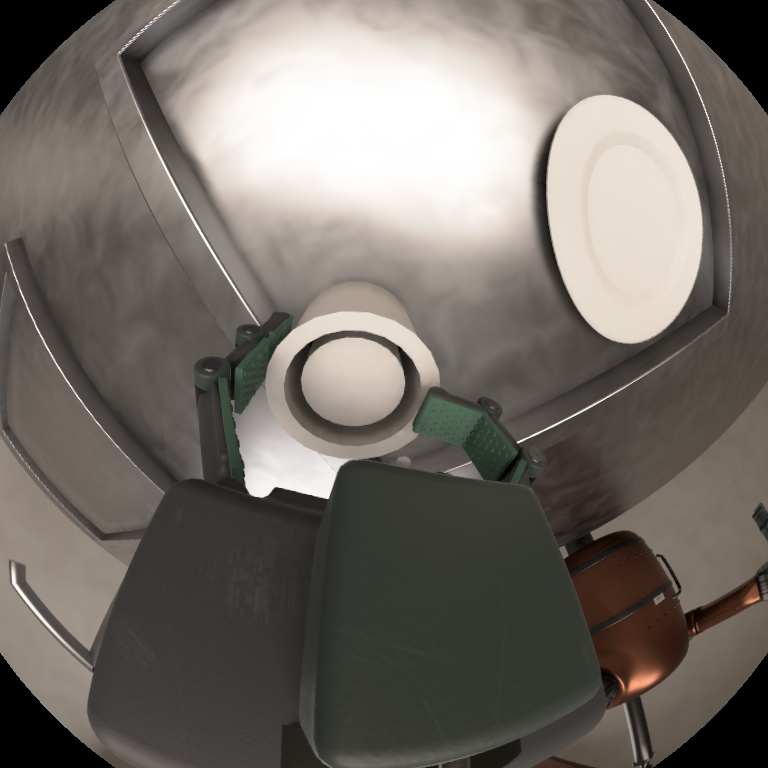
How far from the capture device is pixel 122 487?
0.368 m

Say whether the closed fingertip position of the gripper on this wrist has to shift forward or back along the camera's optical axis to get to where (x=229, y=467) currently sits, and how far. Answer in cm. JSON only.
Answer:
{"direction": "back", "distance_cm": 10.2}

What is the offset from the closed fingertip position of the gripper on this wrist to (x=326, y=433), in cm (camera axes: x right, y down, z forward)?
(-2.7, 4.4, 0.3)

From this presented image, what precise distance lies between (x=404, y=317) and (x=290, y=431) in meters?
0.098

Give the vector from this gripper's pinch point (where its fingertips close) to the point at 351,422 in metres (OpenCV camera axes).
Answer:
(-0.011, 0.037, 0.003)

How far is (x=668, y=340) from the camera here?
0.729 ft

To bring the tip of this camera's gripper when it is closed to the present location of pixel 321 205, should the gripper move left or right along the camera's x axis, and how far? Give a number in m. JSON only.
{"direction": "left", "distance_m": 0.037}

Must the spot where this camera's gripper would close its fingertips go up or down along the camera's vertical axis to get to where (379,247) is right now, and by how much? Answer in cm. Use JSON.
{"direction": "up", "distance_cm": 8.9}

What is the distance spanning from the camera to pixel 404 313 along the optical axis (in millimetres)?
184

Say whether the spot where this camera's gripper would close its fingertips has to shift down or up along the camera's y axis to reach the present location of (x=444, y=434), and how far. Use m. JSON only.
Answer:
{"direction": "down", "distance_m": 0.040}

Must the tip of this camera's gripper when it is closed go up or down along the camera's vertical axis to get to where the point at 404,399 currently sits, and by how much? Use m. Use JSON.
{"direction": "down", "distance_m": 0.023}

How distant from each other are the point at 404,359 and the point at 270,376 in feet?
0.340

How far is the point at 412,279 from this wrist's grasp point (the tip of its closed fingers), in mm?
83

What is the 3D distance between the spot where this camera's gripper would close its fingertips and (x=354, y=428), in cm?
4.6

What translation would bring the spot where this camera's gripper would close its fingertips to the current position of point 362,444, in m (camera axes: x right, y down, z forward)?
(-0.004, 0.051, 0.002)

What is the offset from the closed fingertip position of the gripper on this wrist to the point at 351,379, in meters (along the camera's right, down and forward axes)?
(-0.009, 0.010, -0.013)

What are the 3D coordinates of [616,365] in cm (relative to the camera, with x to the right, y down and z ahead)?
(27.1, -2.2, 25.0)

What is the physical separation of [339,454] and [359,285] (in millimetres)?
115

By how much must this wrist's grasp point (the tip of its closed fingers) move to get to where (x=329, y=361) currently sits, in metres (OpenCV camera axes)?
(-0.021, 0.001, -0.020)

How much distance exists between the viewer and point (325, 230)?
0.186 metres
